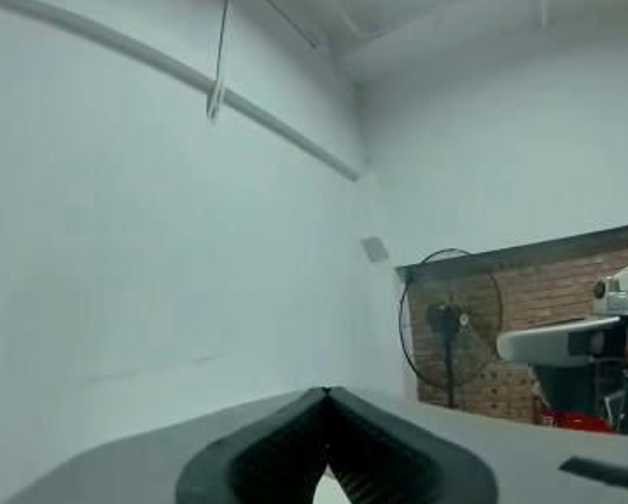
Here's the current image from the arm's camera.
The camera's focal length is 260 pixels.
State how much farther from the camera point (357, 84) is than point (233, 88).
Answer:
1.21 m
what depth is point (431, 184) at
Answer:
1.83 m
Along the optical axis, what's the offset from point (132, 240) to point (219, 324)?
Answer:
0.20 m
Camera distance of point (513, 251)?
Answer:
1.60 m
How far apart are point (233, 88) and point (132, 240) in real space, point to point?
Answer:
0.84 m
What's the camera's distance to point (499, 408)?
Answer:
1.48 m
Tell me how far it is between point (357, 84) and point (513, 251).
Answer:
2.02 m
